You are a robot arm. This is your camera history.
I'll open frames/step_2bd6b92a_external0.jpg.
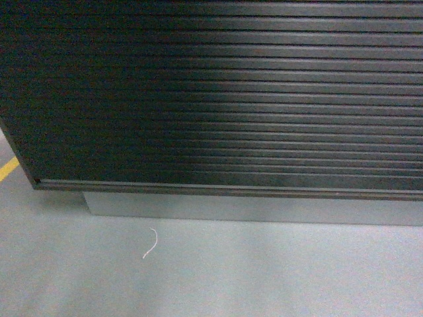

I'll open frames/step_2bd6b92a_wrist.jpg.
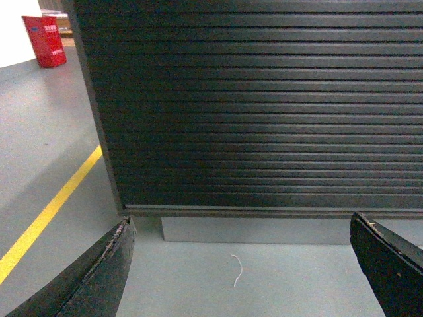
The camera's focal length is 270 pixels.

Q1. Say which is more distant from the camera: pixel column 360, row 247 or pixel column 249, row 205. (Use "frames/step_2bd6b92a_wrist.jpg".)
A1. Pixel column 249, row 205.

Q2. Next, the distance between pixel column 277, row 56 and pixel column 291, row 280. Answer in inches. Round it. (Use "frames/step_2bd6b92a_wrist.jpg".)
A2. Approx. 22in.

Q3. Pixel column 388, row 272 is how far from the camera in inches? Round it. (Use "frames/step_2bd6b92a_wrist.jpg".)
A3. Approx. 3in.

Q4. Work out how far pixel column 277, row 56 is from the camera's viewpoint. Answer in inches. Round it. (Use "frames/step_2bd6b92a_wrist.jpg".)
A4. Approx. 20in.

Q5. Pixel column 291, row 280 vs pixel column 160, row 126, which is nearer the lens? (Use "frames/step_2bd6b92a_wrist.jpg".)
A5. Pixel column 160, row 126.

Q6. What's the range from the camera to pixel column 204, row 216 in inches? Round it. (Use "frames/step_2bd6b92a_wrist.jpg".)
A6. Approx. 27in.

